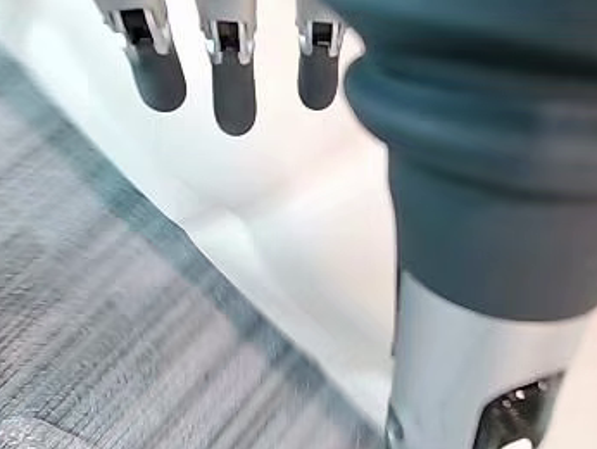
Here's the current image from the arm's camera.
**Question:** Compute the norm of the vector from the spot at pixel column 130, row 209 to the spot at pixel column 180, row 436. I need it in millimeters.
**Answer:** 268 mm

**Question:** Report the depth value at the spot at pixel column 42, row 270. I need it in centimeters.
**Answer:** 59.0 cm

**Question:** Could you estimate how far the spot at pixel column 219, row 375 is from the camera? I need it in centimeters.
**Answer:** 63.6 cm

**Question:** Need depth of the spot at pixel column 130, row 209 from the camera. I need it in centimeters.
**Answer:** 61.8 cm

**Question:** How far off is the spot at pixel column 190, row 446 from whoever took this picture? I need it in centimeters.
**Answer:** 61.4 cm

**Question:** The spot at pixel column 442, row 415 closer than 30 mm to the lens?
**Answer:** Nope

